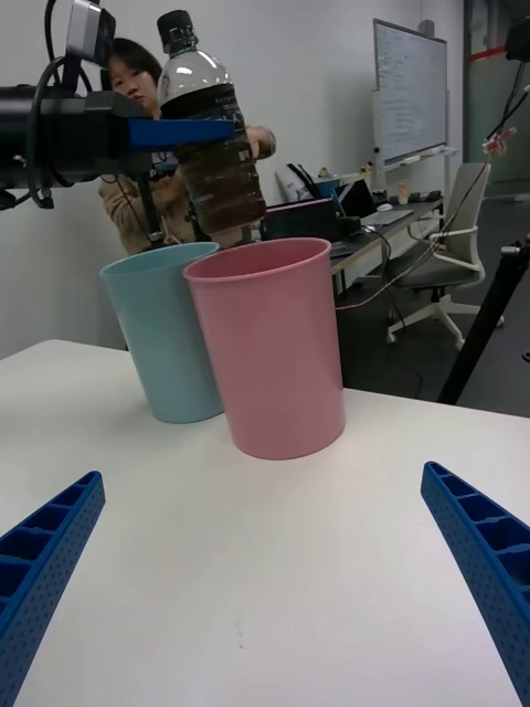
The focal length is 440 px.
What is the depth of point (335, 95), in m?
2.932
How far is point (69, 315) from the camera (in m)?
1.641
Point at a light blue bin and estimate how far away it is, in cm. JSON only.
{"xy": [163, 331], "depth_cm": 53.0}
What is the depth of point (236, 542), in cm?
38.7
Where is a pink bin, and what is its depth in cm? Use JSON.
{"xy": [272, 347], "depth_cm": 42.8}
